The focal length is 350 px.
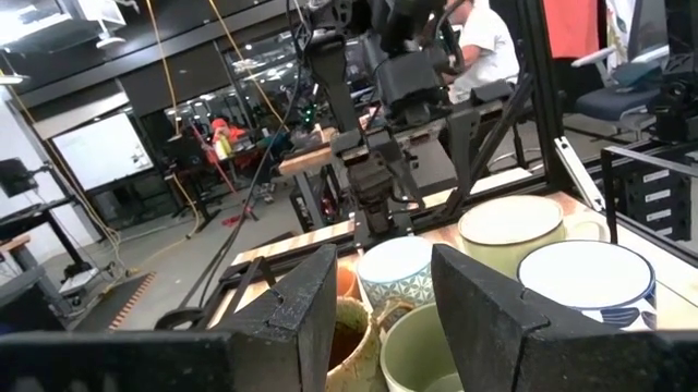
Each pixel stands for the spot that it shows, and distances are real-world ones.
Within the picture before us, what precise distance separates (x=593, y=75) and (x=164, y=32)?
361.1 cm

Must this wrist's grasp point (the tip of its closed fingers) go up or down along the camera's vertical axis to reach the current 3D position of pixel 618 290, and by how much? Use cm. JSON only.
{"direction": "down", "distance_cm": 4.0}

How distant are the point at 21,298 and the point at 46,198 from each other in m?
1.177

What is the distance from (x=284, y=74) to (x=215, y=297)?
10.594 feet

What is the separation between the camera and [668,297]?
33.4cm

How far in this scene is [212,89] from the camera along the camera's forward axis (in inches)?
138.80

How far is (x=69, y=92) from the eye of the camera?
338.5cm

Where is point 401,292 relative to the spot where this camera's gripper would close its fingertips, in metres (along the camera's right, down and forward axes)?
(0.035, 0.065, 0.209)

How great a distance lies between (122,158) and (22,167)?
0.956 meters

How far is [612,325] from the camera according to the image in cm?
21.7

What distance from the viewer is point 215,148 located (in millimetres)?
3267

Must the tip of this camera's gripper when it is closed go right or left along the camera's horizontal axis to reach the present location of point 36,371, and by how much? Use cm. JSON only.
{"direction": "left", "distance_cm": 4.3}

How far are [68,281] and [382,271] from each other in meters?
3.520

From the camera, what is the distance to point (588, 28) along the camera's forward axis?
1.973 metres

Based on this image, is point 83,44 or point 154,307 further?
point 83,44

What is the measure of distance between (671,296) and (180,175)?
3.644 m

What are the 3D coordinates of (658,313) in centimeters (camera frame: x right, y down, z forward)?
(28.3, 10.5, 32.2)

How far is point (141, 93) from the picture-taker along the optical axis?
11.372ft

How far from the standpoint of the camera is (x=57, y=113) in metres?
3.441

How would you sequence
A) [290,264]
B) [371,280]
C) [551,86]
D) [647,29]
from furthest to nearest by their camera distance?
1. [647,29]
2. [290,264]
3. [551,86]
4. [371,280]

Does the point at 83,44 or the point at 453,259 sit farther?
the point at 83,44

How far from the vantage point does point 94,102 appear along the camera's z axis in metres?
3.457

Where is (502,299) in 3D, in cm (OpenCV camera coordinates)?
(2.9, 2.0, 6.9)

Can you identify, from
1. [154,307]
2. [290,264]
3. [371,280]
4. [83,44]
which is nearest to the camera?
[371,280]

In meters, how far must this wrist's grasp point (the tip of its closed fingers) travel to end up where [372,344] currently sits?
0.173

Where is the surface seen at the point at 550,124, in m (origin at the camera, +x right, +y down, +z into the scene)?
(0.344, -0.129, 0.608)

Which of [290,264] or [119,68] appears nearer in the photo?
[290,264]
